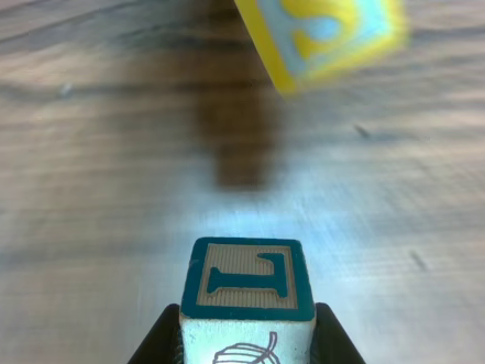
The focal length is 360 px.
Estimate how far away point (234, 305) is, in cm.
8.0
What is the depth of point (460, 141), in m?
0.12
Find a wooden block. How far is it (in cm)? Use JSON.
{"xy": [247, 308], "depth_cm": 8.0}
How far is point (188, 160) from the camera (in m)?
0.13
